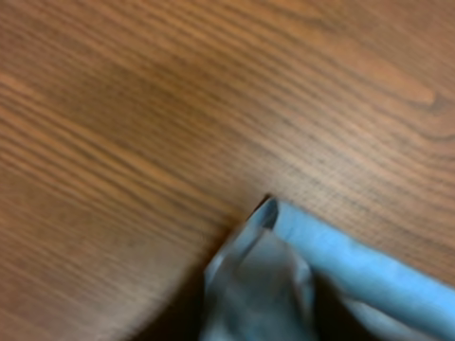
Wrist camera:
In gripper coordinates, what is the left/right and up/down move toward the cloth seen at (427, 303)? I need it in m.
The in-plane displacement from the gripper axis to the cloth seen at (427, 303) amounts to 0.105 m to the right and 0.086 m down.
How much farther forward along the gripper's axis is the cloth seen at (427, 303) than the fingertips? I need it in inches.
For the fingertips to be even with the cloth seen at (427, 303), the arm must advance 2.5 in.
